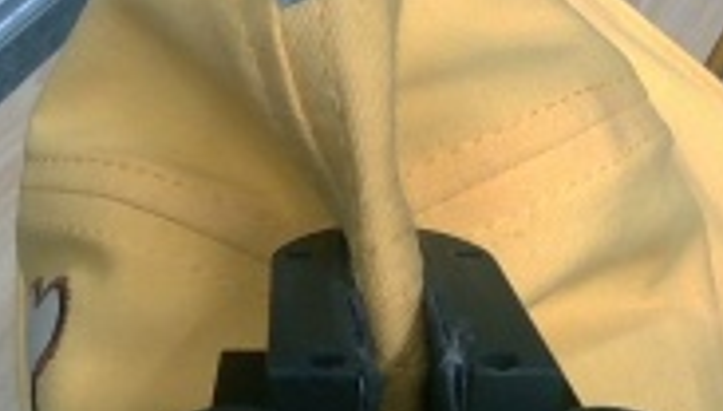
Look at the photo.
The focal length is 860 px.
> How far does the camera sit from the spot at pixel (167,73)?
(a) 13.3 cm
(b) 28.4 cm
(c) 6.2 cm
a
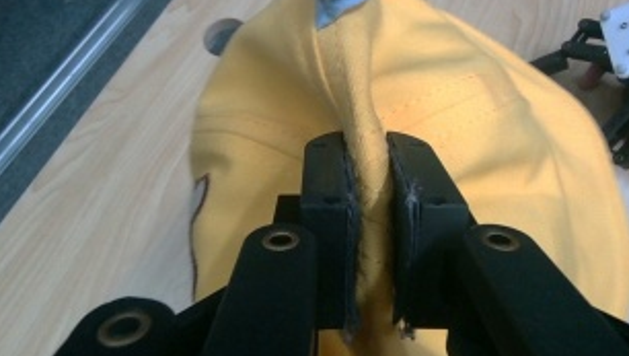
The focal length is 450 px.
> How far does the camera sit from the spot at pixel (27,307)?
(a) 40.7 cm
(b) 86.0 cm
a
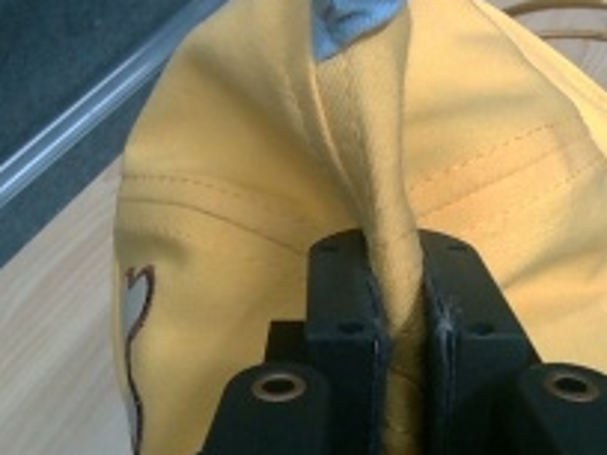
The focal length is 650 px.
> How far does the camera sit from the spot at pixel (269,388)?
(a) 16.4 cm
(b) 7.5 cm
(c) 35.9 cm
b
